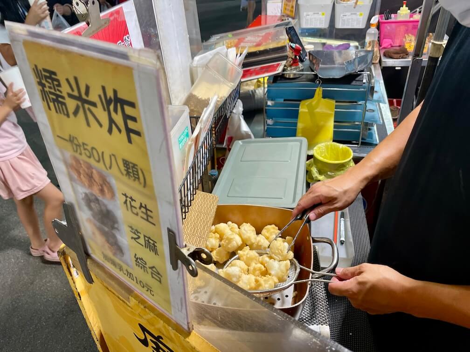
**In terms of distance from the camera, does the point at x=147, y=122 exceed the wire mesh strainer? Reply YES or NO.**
NO.

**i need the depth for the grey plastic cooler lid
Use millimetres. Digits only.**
1332

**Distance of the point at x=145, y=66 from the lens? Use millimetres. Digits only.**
556

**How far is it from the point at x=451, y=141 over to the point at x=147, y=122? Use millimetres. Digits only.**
596

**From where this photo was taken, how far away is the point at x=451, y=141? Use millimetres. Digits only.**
858

